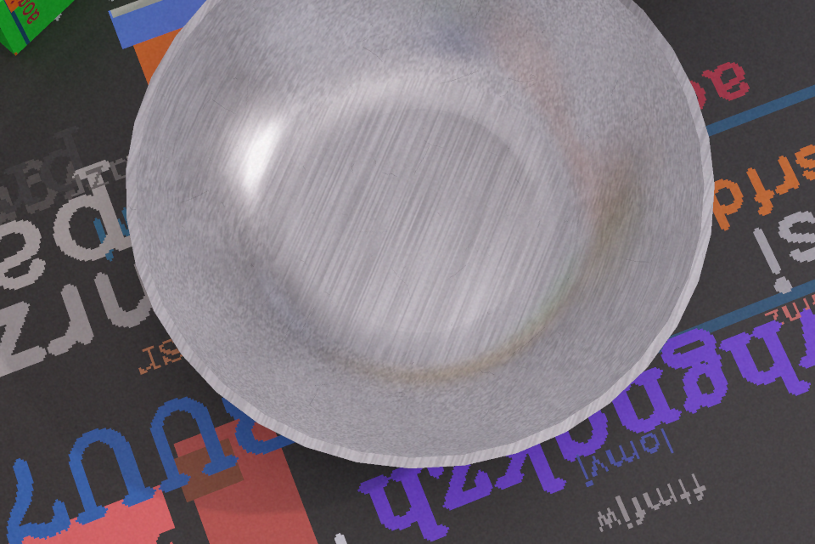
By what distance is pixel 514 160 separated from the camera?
0.54m

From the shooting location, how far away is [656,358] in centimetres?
52.8

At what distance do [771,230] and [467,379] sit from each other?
109 millimetres

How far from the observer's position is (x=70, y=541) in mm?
513

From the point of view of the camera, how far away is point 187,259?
0.51m

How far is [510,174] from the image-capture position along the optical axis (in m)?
0.54

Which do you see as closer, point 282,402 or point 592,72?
point 282,402

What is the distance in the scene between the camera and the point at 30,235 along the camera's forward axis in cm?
54.2

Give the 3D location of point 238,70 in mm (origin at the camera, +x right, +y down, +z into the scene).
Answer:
(-52, -62, 533)

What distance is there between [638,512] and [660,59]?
135mm

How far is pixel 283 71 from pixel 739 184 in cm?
14.8

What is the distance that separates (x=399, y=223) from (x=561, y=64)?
71 mm

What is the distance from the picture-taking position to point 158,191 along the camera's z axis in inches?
20.14

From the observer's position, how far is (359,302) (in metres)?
0.53

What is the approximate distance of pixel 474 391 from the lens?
51.2 cm

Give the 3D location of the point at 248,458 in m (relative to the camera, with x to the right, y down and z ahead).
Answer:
(-0.048, 0.056, 0.520)

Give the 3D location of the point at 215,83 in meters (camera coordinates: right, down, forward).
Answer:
(-0.059, -0.058, 0.529)

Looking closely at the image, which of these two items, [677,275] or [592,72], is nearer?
[677,275]

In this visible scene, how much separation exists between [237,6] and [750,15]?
6.61 inches

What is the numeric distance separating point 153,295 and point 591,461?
0.459 ft
